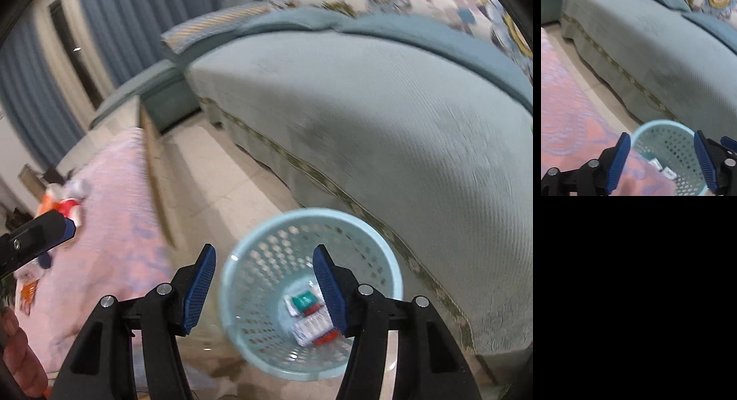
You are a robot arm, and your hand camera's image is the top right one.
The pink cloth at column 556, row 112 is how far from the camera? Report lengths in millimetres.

The depth is 200 mm.

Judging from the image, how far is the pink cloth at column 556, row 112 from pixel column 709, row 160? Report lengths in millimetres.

About 212 mm apart.

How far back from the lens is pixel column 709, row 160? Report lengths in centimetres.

About 7.6 cm.

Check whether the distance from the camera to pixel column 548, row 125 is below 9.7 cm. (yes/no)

No.

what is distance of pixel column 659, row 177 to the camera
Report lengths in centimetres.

Its depth is about 18.9 cm.

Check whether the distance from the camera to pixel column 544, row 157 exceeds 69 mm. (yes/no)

Yes.

